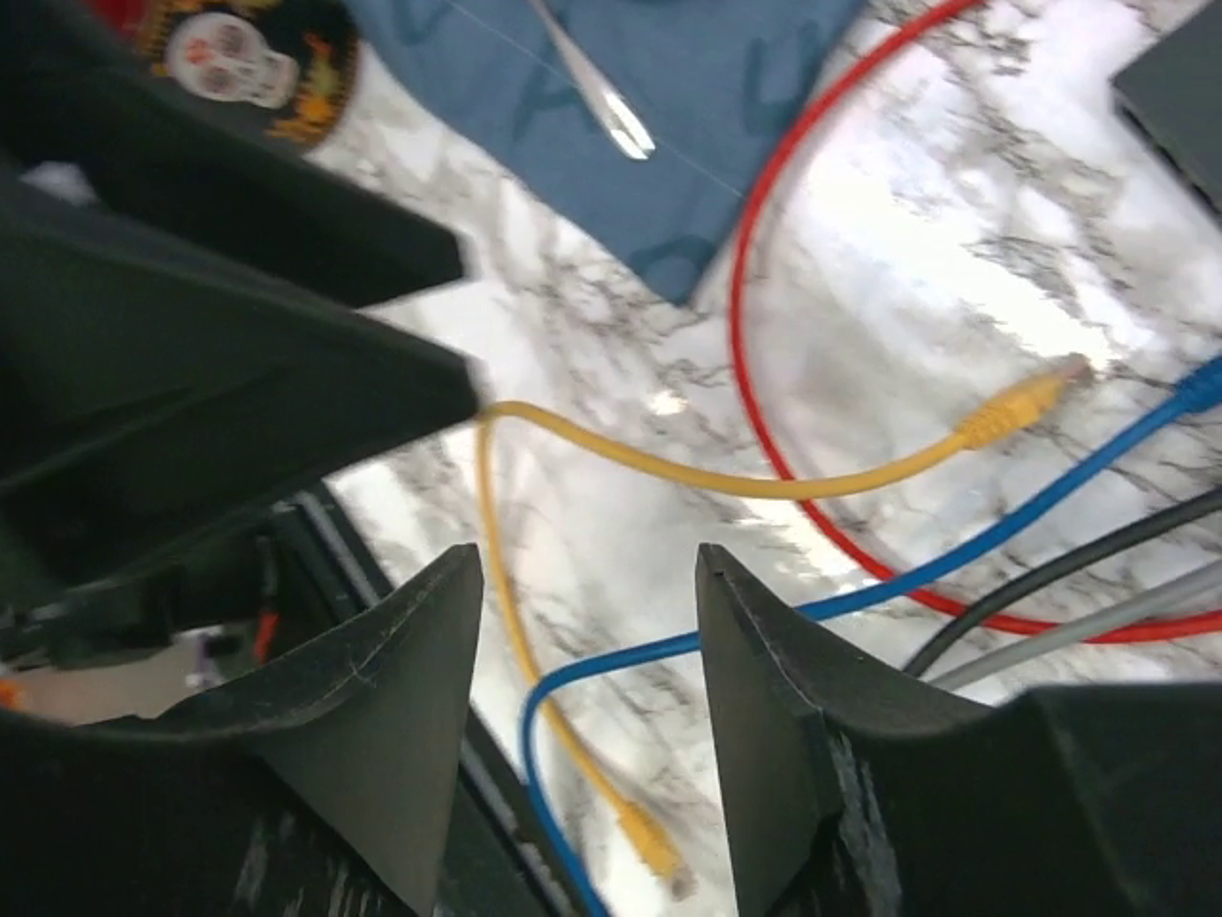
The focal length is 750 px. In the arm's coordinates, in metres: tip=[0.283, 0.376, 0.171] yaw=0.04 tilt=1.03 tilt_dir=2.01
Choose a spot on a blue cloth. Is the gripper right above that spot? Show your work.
Blue cloth: at (715, 75)
Spot straight below the gripper: (815, 529)
Error right in the picture ~ -0.032 m
Error up in the picture ~ 0.173 m
Picture right, in the arm's axes = (cos(yaw), sin(yaw)) = (cos(0.04), sin(0.04)) = (0.999, 0.040)
Picture up, in the arm's axes = (-sin(yaw), cos(yaw)) = (-0.040, 0.999)
Move = error right * picture right + error up * picture up = -0.032 * (0.999, 0.040) + 0.173 * (-0.040, 0.999) = (-0.039, 0.172) m
Target = tip + move = (0.283, 0.376) + (-0.039, 0.172) = (0.244, 0.548) m
Length of the move = sqrt((-0.039)**2 + 0.172**2) = 0.176 m
Lined up (within 0.02 m)? 0.176 >= 0.02, so no
